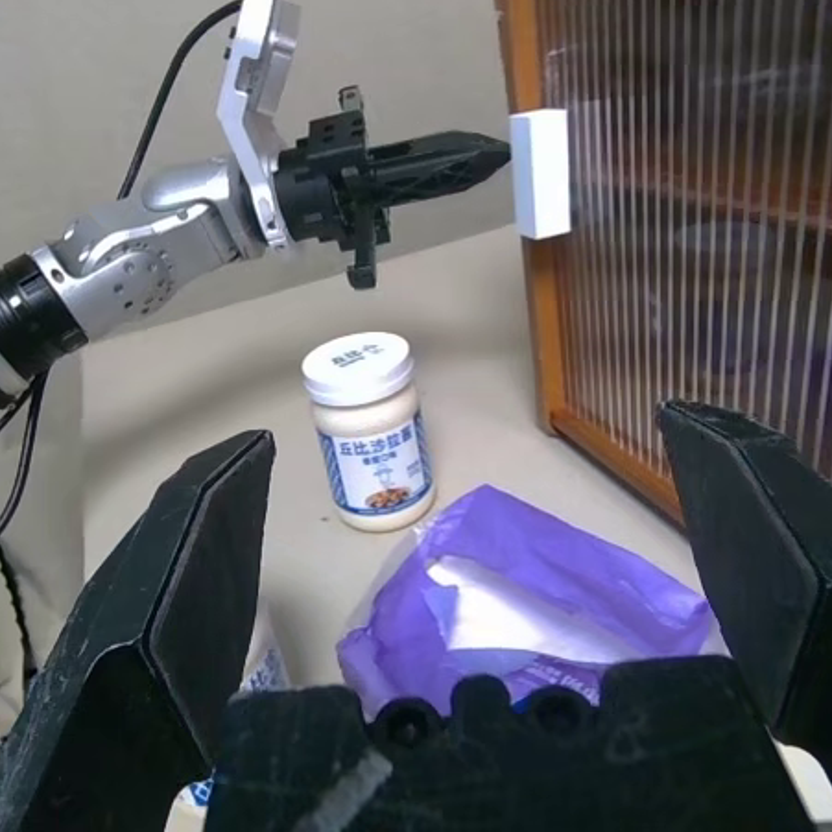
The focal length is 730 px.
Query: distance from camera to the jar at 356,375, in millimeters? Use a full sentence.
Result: The jar at 356,375 sits 350 millimeters from the camera.
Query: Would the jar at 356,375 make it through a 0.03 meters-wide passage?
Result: No.
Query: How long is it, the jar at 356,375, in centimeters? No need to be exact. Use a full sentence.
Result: Tip to tip, the jar at 356,375 measures about 10 centimeters.
